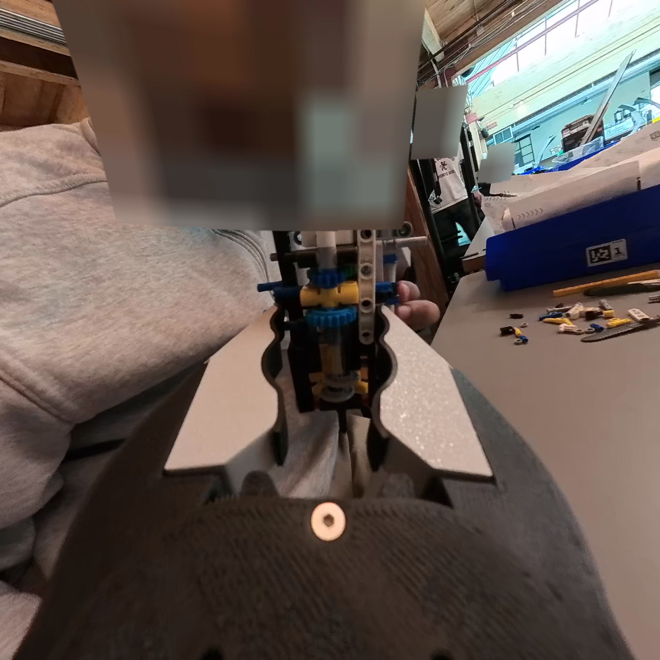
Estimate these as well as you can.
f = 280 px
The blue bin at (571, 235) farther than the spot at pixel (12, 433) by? ~0.264m
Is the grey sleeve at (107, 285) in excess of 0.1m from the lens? Yes
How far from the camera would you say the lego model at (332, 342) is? ~0.128m
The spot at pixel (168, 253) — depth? ~0.228m
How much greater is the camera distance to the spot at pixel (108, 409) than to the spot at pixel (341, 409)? ~0.042m
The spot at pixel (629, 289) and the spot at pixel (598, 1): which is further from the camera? The spot at pixel (598, 1)
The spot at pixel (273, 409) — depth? ~0.076m
